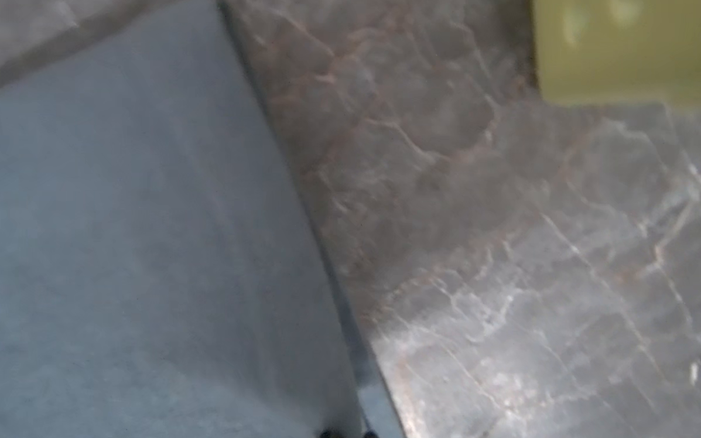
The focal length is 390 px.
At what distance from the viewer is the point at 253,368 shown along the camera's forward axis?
0.114 m

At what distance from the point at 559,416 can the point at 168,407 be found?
0.385 feet

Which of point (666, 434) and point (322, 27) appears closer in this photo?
point (322, 27)

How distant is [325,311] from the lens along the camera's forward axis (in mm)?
113

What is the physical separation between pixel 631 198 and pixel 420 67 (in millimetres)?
67

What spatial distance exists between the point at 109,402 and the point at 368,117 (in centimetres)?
10.4

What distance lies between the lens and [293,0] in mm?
99

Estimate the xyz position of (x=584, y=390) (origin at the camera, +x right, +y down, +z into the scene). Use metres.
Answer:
(0.071, 0.049, 0.119)

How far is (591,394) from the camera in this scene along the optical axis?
11.9 centimetres

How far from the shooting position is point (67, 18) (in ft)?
0.326

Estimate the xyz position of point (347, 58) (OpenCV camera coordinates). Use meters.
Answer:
(-0.001, -0.038, 0.101)

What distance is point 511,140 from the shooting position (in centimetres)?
10.5

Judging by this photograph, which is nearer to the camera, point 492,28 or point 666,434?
point 492,28

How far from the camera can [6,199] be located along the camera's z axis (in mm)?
104

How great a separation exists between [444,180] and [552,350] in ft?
0.193

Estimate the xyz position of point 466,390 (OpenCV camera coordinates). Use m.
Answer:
(0.035, 0.049, 0.118)

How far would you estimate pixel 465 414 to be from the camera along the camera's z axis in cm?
12.0

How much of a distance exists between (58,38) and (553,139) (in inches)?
5.11

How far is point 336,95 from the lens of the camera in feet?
0.337

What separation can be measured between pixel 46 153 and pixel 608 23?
0.427 ft
